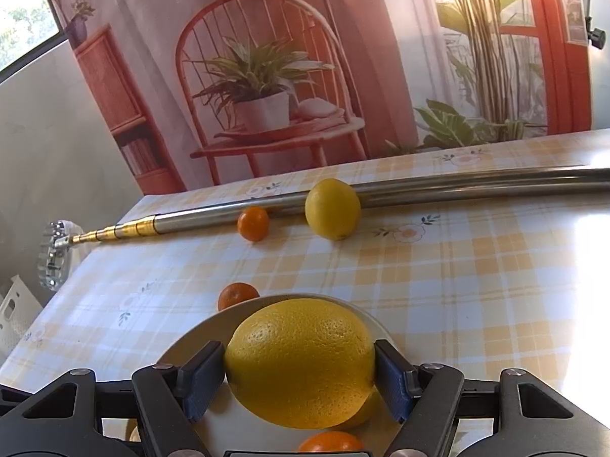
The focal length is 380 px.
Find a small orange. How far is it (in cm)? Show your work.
Pixel: (252, 222)
Edges: (252, 206), (252, 241)
Apparent size = 241 − 206 = 35 px
True size ≈ 4.0 cm
Distance from the camera = focal length × true size ÷ apparent size = 380 × 4.0 ÷ 35 = 43.4 cm
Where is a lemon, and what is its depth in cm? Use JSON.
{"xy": [300, 361], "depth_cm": 11.3}
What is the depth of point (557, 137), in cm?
41.6
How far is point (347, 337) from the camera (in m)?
0.118
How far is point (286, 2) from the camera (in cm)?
62.7
